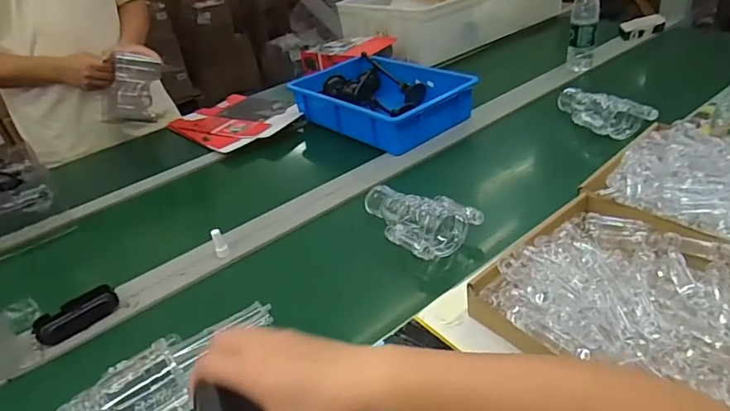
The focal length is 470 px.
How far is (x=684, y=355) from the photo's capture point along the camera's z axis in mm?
469

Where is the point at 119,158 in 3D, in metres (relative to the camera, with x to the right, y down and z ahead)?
(-0.687, -0.131, 1.315)

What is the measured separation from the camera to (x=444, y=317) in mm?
603

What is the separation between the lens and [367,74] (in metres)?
1.28

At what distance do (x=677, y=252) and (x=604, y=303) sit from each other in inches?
6.69

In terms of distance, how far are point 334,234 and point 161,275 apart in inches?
11.24

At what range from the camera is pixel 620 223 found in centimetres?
65.9

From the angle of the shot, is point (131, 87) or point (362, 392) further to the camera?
point (131, 87)

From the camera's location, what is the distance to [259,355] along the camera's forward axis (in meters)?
0.34

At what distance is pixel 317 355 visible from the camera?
34.2cm

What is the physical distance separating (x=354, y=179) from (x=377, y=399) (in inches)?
26.79

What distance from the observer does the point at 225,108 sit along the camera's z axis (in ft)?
4.47

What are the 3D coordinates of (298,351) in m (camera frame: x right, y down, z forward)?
(-0.049, 0.106, 0.342)

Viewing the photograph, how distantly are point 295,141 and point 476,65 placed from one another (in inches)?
29.92

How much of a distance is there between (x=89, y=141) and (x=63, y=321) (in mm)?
724

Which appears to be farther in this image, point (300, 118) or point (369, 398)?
point (300, 118)

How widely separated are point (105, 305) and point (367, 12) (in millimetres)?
1230

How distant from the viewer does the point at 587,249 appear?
595mm

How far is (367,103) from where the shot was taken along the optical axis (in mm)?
1309

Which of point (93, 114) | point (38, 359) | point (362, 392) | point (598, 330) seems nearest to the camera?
point (362, 392)

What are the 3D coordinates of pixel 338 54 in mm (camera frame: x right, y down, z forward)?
(-78, -451, 1403)

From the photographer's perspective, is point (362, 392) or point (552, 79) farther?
point (552, 79)

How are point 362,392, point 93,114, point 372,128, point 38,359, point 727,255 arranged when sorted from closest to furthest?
point 362,392 → point 727,255 → point 38,359 → point 372,128 → point 93,114
